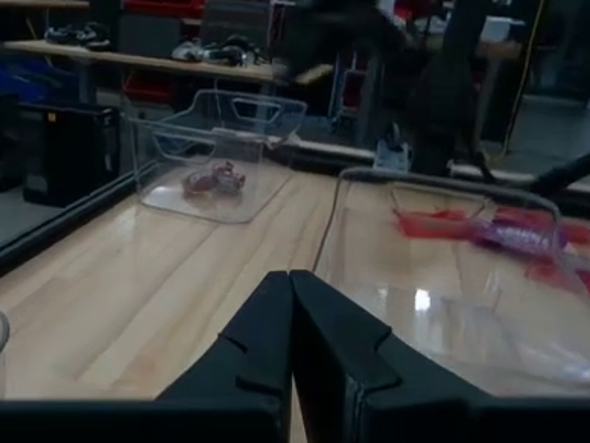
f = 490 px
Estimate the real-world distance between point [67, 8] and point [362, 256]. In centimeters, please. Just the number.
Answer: 361
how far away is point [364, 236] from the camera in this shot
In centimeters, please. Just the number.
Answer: 57
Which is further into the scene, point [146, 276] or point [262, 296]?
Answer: point [146, 276]
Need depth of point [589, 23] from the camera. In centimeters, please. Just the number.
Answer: 462
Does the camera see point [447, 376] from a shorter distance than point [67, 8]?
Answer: yes
